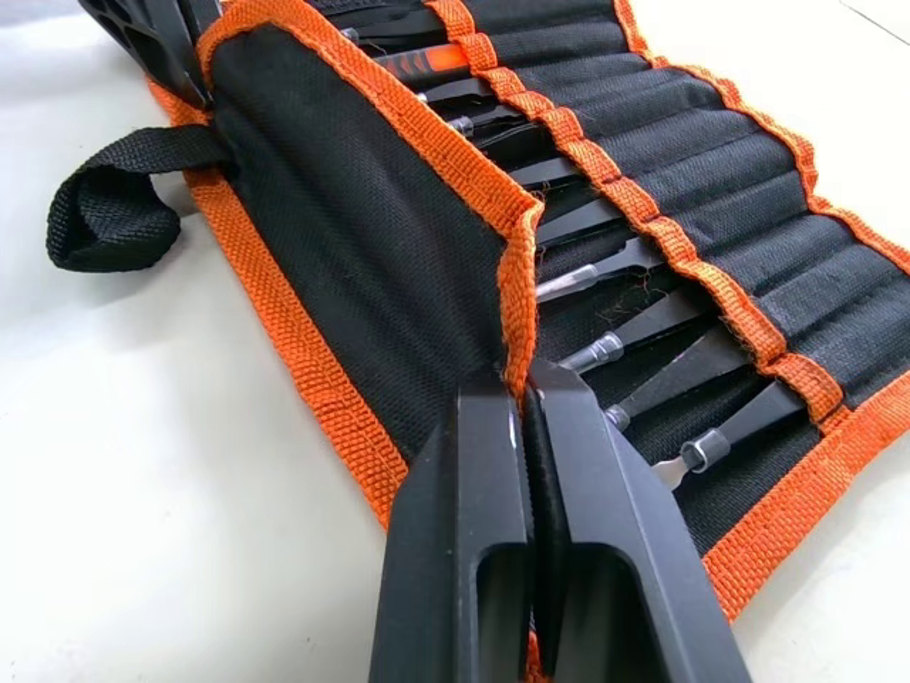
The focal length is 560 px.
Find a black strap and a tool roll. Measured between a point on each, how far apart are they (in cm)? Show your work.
Black strap: pixel (108, 221), depth ≈ 12.3 cm
Tool roll: pixel (380, 234), depth ≈ 12.3 cm
Offset across the image ≈ 6.0 cm
Depth offset = 12.3 − 12.3 = 0.0 cm
Total distance = √(offset across the image² + depth offset²) = √(6.0² + 0.0²) = 6.0 cm
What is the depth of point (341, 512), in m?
0.10
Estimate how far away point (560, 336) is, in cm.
12.1
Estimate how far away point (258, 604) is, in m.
0.10
